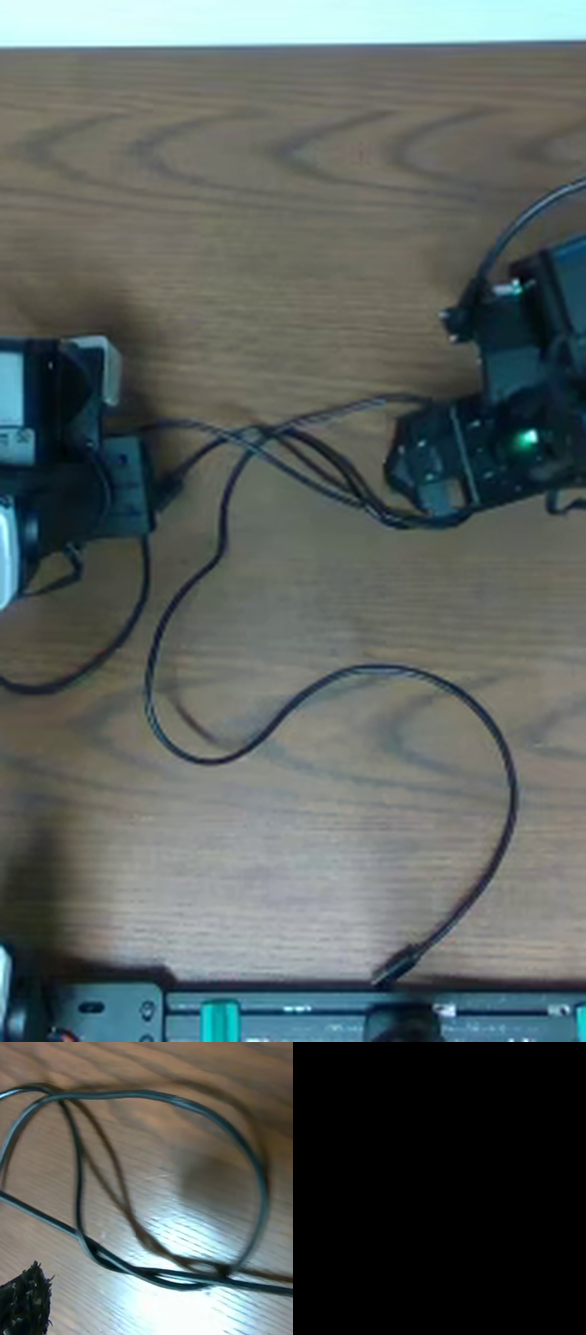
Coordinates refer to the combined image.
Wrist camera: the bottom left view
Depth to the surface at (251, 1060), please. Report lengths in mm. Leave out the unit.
127
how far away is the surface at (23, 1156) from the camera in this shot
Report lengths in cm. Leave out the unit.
20.1
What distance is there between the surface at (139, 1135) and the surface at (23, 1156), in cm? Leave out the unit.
9.6
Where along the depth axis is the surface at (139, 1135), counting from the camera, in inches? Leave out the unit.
6.2
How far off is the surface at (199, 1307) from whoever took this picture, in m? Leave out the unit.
0.153
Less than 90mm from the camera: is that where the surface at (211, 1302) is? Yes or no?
No
